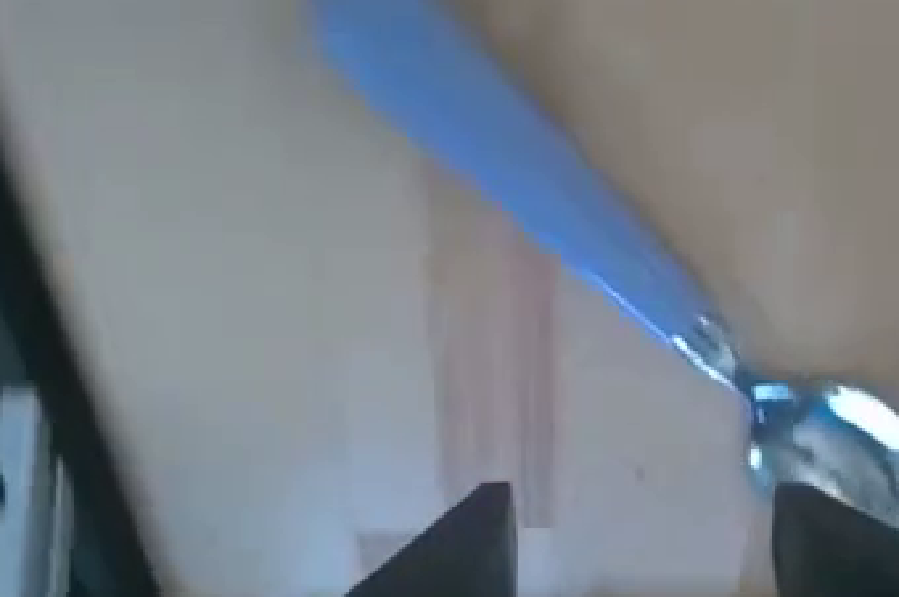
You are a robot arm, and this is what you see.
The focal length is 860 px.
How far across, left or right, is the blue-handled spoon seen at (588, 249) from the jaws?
Left: 0.6 cm.
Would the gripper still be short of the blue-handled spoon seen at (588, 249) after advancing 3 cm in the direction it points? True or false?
True.
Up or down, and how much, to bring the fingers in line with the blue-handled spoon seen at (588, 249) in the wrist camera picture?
Up: 2.5 cm.
